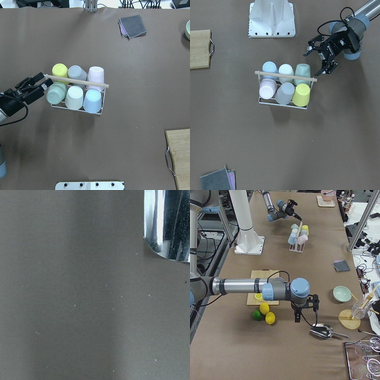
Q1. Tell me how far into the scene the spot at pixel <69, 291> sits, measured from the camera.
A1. 0.355m

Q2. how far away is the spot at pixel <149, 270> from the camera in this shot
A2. 0.345m

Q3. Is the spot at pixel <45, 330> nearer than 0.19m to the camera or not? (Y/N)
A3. N

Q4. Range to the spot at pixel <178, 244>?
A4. 0.327m

